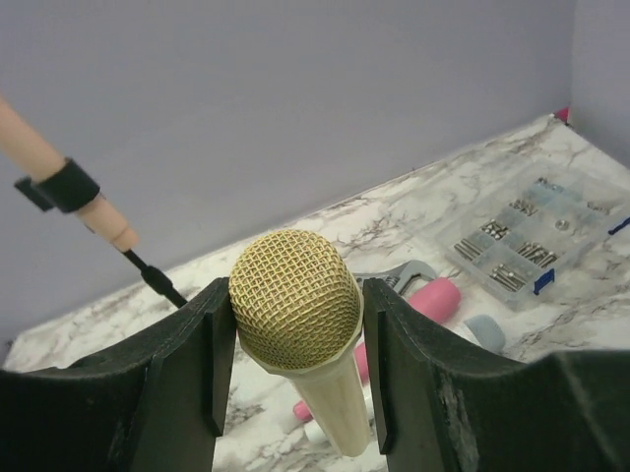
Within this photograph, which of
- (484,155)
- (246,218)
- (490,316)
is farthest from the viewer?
(246,218)

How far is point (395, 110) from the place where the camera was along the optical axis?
0.61m

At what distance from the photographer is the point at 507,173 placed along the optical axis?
1.946 feet

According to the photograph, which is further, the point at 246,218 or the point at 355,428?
the point at 246,218

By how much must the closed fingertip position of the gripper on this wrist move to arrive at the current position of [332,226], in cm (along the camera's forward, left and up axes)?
(51.1, -3.1, 3.9)

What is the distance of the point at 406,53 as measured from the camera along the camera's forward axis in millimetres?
558

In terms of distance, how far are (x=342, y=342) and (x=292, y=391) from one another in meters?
0.38

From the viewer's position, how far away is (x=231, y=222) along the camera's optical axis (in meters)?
0.71

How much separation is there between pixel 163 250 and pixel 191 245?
5.2 cm

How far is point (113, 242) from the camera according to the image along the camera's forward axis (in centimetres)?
41.5

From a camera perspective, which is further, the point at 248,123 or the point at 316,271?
the point at 248,123

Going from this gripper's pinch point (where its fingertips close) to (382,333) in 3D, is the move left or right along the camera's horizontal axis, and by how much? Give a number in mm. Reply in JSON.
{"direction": "right", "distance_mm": 25}

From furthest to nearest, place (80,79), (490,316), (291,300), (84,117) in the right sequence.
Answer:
(84,117)
(80,79)
(490,316)
(291,300)

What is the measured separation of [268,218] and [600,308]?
0.51 m

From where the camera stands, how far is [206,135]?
59.3 cm

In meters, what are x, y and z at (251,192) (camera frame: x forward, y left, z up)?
(0.674, 0.115, 0.080)

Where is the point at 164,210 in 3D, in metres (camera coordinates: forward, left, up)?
(0.672, 0.266, 0.047)

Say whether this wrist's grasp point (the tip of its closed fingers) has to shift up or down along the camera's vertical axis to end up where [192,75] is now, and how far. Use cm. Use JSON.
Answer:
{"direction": "up", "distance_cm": 24.6}

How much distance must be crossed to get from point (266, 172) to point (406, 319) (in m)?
0.58

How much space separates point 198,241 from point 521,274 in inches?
21.28

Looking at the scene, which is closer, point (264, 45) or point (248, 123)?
point (264, 45)

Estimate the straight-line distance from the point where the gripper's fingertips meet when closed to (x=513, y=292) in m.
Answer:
0.35

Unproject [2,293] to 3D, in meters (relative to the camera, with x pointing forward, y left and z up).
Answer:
(0.733, 0.605, -0.106)

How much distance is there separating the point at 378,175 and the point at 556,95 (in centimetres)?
32.3

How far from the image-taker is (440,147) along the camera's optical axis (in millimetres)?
673

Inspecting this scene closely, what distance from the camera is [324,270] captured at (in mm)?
134

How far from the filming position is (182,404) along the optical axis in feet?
0.29
